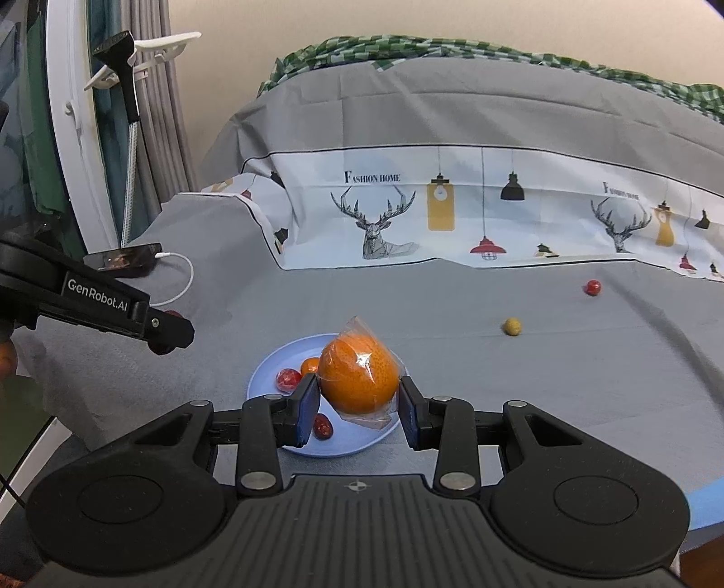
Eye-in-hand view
Of the blue plate at pixel 262,369 and the point at 603,71, the one nearer the lens is the blue plate at pixel 262,369.
As the crow flies, the blue plate at pixel 262,369 to the point at 281,329 is 4.2 in.
The estimated distance from the point at 215,117 to the point at 152,287 is 32.2 in.
The range from the camera to the point at 256,217 is 24.8 in.
From the camera's viewpoint, the farther of the point at 215,117 and the point at 505,332 is the point at 215,117.
From the camera's viewpoint, the closer of the point at 417,110 and the point at 281,329 is the point at 281,329.
Measured point to point, the point at 256,217 and the point at 505,332 are 19.6 in apart.
